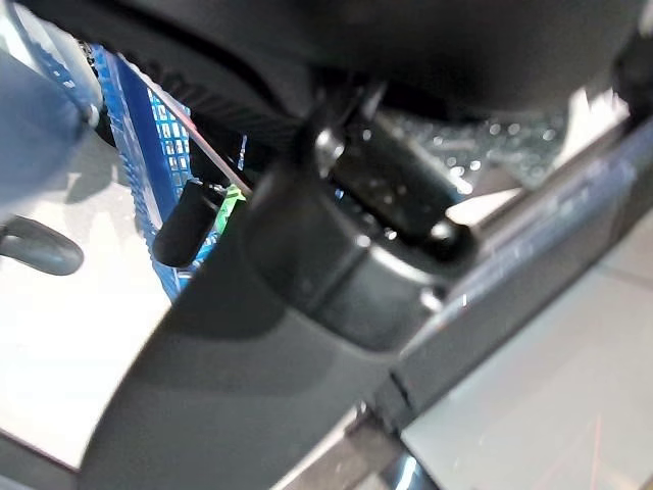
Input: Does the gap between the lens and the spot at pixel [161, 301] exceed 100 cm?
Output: no
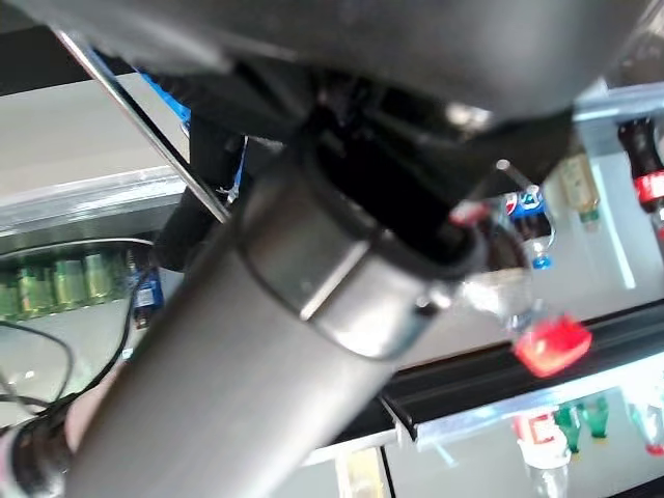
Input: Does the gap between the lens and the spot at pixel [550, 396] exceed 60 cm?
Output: no
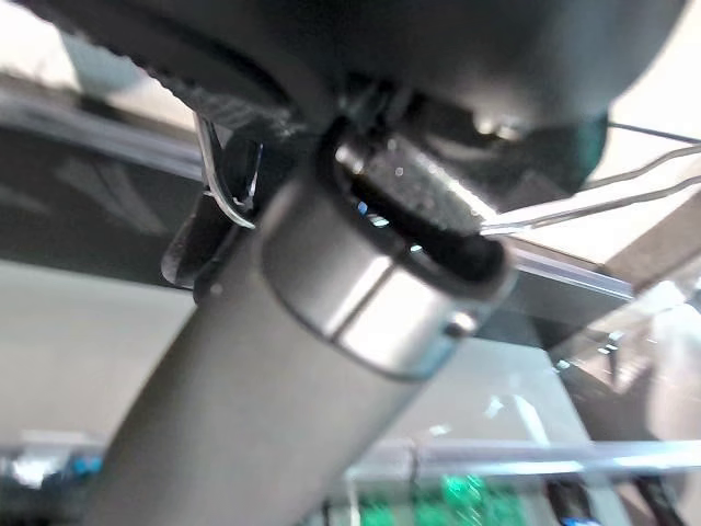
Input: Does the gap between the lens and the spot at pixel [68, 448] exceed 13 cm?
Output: yes
